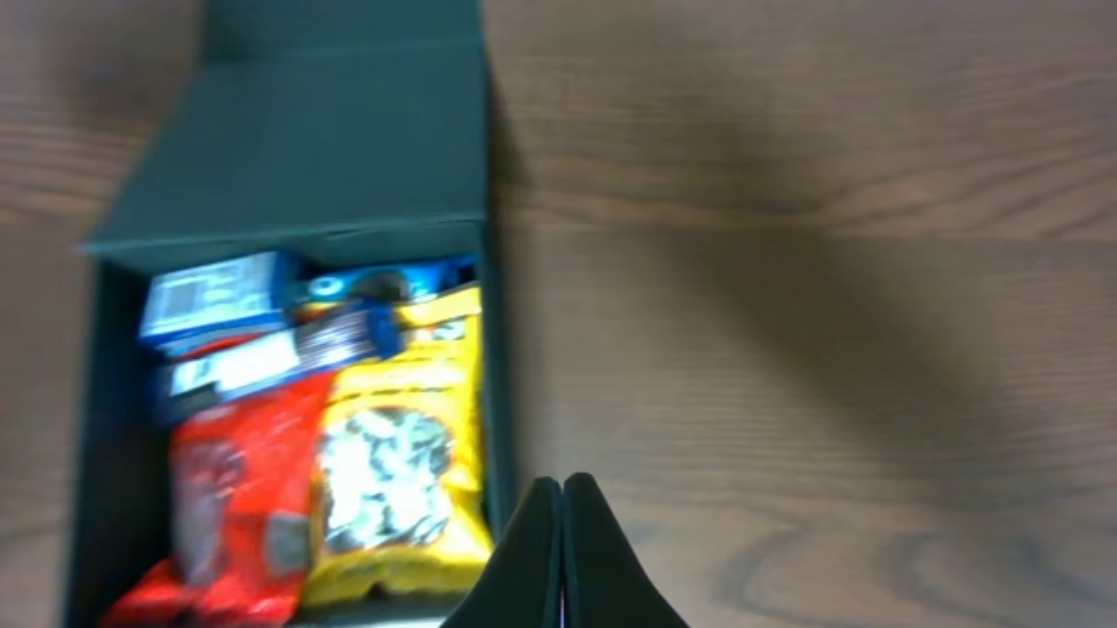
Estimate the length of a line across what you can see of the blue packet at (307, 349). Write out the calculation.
Real size ≈ 13.0 cm
Endpoints: (160, 395), (395, 323)
Size in pixels = sqrt((395 - 160)^2 + (395 - 323)^2) = 246 px
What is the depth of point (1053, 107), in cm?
38.6
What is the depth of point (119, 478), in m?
0.283
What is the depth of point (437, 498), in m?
0.280
